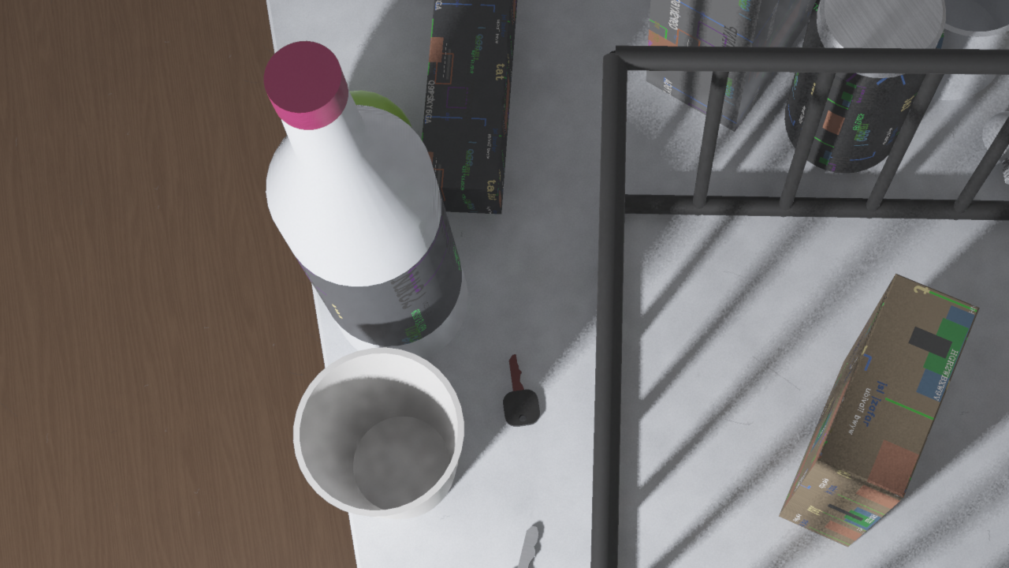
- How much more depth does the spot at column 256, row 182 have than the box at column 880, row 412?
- Around 93.5 centimetres
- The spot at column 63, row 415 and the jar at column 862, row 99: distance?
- Around 101.3 centimetres
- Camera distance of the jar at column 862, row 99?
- Around 79.0 centimetres
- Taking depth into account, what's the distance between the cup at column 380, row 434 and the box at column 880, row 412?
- Around 29.2 centimetres
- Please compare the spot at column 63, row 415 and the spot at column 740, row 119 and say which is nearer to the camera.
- The spot at column 740, row 119
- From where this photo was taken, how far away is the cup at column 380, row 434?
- Around 86.2 centimetres
